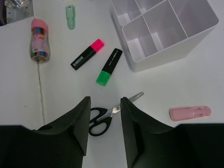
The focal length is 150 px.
**Question:** In this image, how far are the gripper's fingertips from the pink-ended highlighter @ (87, 54) in centimetres?
**Answer:** ~26.0 cm.

**Question:** Tell me whether the green-ended highlighter @ (110, 66) sits left of the fingers.
**Answer:** Nope.

**Question:** Estimate depth: the tray @ (146, 65). Give it in centimetres.
**Answer:** ~33.6 cm.

**Question:** how far till the fingertips are even with the black-handled scissors @ (108, 118)
Give it in centimetres.
**Answer:** ~7.6 cm.

**Question:** How far in the gripper's pointing direction does the green-ended highlighter @ (110, 66) lie beyond the fingertips in centimetres?
**Answer:** ~18.7 cm.

**Question:** which way to nudge the arm for the tray @ (146, 65), left or right
**Answer:** Right.

**Question:** how far left or right do the fingers have to go to be in line with the black-handled scissors @ (108, 118)
Give it in centimetres.
**Answer:** 0.6 cm to the right.

